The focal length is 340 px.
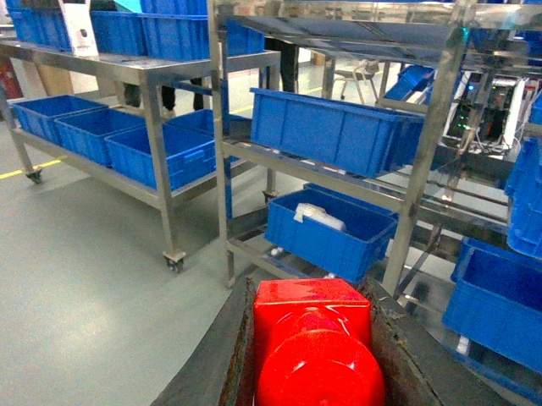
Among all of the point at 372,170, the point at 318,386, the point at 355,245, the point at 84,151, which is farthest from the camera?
the point at 84,151

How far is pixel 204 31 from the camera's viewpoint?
52.27 inches

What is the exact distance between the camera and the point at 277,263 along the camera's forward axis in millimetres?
1255

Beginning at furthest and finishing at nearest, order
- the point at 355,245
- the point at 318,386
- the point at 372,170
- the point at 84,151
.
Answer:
the point at 84,151
the point at 355,245
the point at 372,170
the point at 318,386

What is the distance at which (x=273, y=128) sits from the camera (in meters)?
1.08

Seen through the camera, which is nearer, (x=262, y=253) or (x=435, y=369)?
(x=435, y=369)

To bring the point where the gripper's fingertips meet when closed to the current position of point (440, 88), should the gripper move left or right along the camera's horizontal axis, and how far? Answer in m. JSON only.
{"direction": "right", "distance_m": 0.336}

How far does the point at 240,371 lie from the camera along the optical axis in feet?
0.23

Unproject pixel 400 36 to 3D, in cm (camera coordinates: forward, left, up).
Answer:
(84.8, -31.4, 43.9)

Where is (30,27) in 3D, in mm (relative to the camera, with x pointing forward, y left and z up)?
(1761, 1261, 952)

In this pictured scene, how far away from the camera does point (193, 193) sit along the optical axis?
1.51 metres

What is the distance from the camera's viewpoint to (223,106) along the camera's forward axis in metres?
1.09

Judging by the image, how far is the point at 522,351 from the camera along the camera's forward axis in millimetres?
916

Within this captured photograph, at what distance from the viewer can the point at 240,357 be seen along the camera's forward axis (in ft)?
0.23

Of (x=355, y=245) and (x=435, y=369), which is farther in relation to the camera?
(x=355, y=245)

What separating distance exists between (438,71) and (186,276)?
4.223 ft

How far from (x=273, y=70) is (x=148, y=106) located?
74.4cm

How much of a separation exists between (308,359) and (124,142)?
5.862 ft

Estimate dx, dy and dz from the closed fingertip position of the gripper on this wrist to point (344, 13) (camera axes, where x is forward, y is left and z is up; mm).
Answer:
(652, -145, 463)

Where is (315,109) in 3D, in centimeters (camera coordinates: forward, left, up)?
(96.8, -11.5, 29.0)

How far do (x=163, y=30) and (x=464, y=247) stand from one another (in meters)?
1.47

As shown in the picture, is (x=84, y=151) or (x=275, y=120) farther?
(x=84, y=151)

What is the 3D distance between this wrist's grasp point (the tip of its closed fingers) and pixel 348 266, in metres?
1.11

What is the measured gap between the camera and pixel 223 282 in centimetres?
154.3

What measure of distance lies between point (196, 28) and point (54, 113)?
1385mm

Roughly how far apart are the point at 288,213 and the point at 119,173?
859 millimetres

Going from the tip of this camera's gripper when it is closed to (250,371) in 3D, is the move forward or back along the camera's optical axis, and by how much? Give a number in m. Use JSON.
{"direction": "back", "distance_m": 0.023}
